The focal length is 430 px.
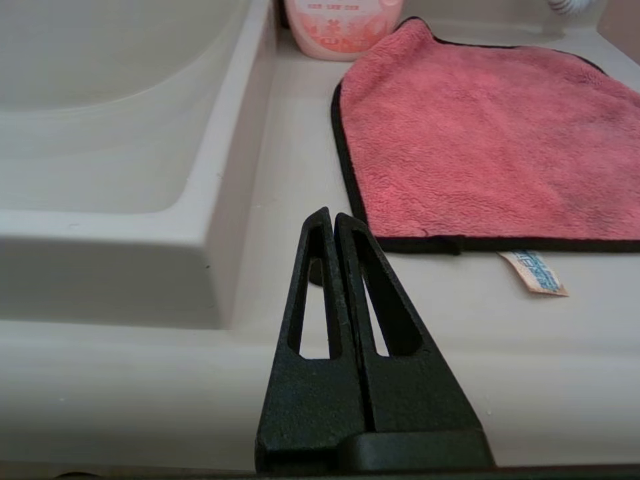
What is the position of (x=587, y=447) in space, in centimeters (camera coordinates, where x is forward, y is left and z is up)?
(17.4, -10.7, -8.4)

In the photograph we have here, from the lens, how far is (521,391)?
174mm

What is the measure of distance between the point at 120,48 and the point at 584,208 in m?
0.403

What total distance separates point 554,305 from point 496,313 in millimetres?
31

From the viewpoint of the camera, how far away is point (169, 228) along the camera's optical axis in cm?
16.4

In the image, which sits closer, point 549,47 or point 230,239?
point 230,239

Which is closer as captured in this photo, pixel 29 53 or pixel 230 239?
pixel 230 239

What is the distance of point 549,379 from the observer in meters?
0.178

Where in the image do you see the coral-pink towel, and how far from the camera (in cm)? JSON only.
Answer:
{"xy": [517, 139], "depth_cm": 32.0}

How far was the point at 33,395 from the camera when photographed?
0.167 m

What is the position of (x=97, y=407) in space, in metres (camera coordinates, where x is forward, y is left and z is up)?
(0.169, 0.090, -0.068)

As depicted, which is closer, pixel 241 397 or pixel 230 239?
pixel 241 397

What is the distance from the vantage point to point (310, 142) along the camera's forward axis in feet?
1.013

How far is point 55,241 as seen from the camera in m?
0.157

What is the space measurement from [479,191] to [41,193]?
31.8cm

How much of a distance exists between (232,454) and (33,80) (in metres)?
0.421

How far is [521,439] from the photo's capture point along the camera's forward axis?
0.564 feet

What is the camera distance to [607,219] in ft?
0.856
